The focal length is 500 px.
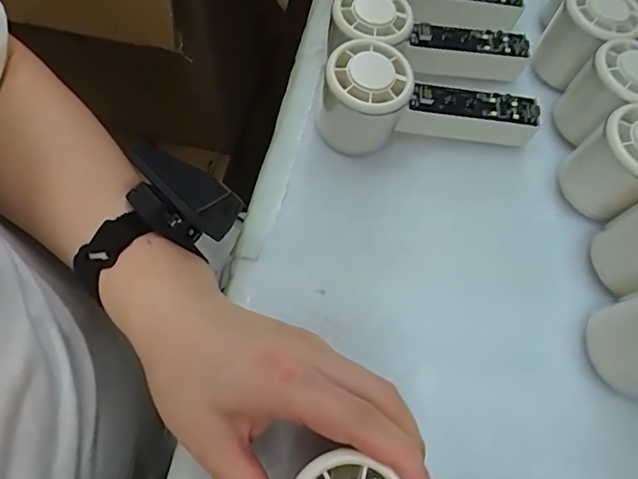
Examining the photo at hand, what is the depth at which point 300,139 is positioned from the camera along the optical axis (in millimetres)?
375

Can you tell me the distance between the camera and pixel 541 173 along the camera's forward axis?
35.6 centimetres

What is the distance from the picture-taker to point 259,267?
0.320 m

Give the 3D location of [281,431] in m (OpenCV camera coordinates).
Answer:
(-0.020, 0.104, 0.274)

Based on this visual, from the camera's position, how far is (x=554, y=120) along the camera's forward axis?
0.373 m

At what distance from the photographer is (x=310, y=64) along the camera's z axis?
1.326ft

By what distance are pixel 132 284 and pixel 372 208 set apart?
0.159 meters

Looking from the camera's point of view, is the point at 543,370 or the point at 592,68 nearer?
the point at 543,370

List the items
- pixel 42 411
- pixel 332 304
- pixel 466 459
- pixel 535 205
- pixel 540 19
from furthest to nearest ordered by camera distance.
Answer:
pixel 540 19
pixel 535 205
pixel 332 304
pixel 466 459
pixel 42 411

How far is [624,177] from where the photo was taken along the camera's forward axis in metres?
0.308

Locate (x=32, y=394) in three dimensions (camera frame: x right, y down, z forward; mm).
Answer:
(-139, 75, 245)

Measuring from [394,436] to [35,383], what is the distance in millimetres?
175

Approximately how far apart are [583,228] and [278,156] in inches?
8.53

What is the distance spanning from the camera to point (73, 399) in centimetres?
26.8

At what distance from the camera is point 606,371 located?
28.8 cm

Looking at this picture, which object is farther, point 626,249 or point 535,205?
point 535,205

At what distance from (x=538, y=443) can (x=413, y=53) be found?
270mm

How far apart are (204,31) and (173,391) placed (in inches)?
17.05

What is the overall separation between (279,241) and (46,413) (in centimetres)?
15.9

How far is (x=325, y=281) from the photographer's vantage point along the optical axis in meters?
0.314

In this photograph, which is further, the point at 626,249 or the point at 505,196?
the point at 505,196

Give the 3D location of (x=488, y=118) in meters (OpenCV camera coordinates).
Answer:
(0.114, -0.081, 0.340)

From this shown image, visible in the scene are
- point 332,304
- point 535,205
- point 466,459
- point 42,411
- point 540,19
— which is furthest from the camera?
point 540,19
